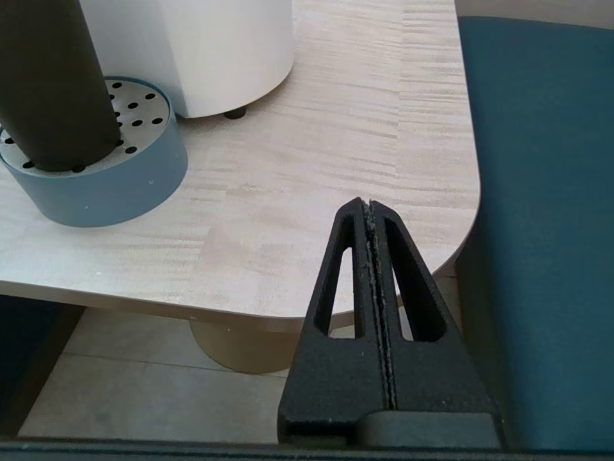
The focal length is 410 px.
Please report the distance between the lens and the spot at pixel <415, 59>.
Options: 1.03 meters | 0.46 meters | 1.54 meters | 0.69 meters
0.46 meters
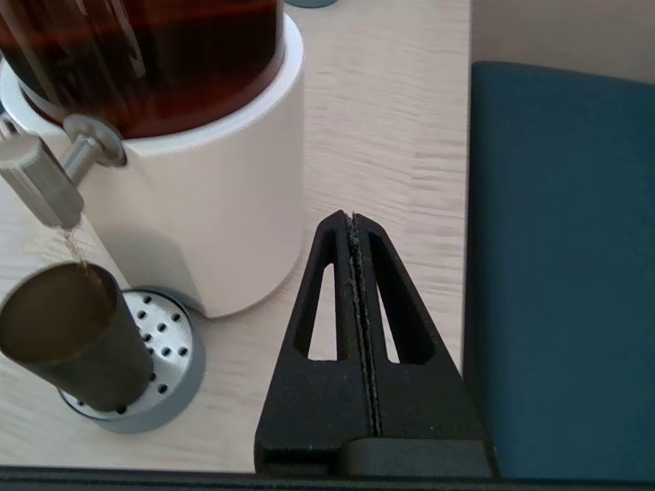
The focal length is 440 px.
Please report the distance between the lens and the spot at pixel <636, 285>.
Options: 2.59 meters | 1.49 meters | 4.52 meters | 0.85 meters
0.85 meters
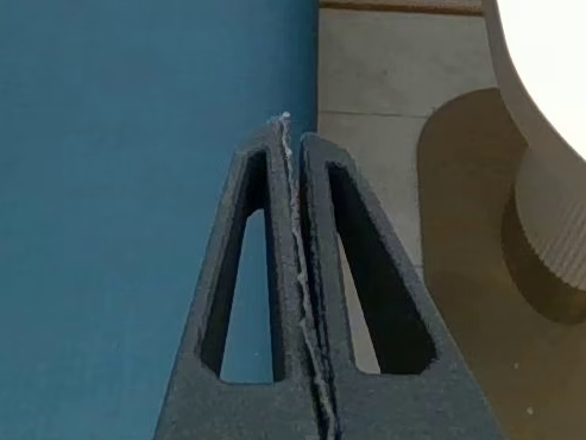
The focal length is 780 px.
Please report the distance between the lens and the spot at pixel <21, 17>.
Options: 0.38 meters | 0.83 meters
0.83 meters
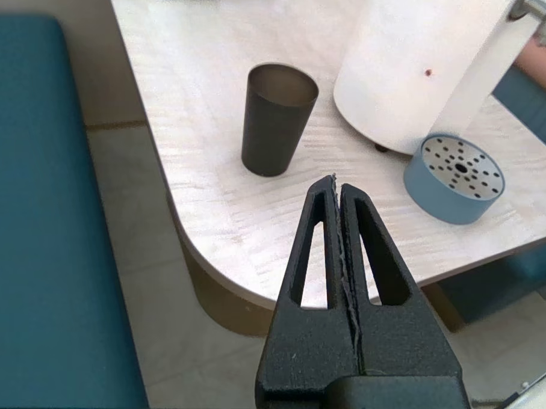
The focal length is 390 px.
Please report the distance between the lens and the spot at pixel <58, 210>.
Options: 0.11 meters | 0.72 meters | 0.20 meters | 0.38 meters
0.72 meters
